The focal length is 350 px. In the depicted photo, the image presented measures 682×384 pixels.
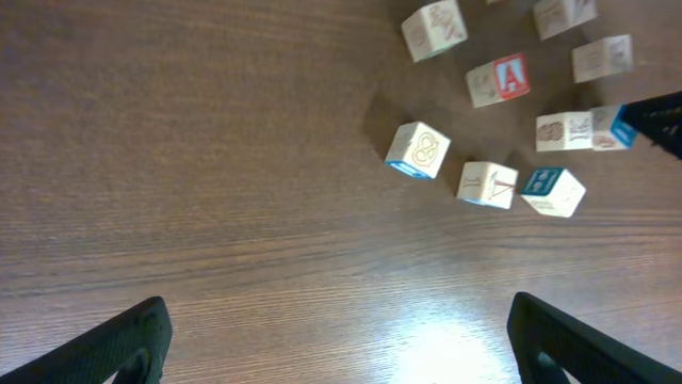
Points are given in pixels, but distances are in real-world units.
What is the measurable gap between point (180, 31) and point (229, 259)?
6.02 inches

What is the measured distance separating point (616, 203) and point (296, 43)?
344 mm

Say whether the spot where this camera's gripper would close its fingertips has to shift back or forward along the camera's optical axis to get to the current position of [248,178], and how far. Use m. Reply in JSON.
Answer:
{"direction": "forward", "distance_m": 0.143}

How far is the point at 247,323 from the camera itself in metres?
0.24

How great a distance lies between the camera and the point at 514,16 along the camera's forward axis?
0.968 feet

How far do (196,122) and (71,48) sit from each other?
3.15 inches

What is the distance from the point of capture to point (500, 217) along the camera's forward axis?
0.991ft

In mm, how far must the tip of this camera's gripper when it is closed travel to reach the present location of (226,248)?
161

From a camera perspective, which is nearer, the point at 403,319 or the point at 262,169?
the point at 262,169

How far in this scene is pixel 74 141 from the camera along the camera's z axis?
207 mm

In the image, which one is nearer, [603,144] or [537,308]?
[537,308]

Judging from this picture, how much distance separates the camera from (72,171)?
20.8 cm

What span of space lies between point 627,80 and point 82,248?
0.48 meters

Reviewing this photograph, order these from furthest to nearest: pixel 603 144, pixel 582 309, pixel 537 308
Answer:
pixel 582 309
pixel 603 144
pixel 537 308

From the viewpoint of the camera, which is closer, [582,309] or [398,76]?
[398,76]

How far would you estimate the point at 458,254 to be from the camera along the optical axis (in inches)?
11.48

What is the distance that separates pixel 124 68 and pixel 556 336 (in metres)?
0.25

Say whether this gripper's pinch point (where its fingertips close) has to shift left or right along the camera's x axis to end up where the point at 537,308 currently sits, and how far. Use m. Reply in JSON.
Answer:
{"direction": "right", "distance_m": 0.049}

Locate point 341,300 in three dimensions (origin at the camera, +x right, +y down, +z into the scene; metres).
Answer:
(0.000, 0.081, 0.263)

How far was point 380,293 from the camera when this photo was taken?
0.27m

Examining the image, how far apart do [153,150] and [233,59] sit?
0.261 ft

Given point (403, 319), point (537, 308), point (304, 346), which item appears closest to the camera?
point (537, 308)

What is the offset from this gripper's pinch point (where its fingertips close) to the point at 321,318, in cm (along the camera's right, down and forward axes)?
(-1.4, 6.0, 16.4)

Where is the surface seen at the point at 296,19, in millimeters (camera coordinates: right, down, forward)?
(-31, -122, 242)

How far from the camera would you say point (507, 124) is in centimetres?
29.9

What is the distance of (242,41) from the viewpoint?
23.2cm

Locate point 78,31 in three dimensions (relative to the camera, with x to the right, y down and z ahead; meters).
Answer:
(-0.157, -0.097, 0.205)
